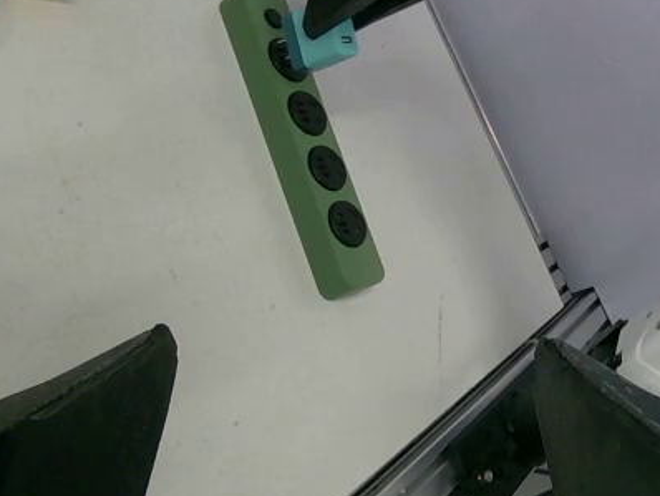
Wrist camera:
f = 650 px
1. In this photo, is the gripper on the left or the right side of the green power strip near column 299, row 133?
right
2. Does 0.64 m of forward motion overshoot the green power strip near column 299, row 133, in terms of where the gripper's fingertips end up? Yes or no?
Yes.
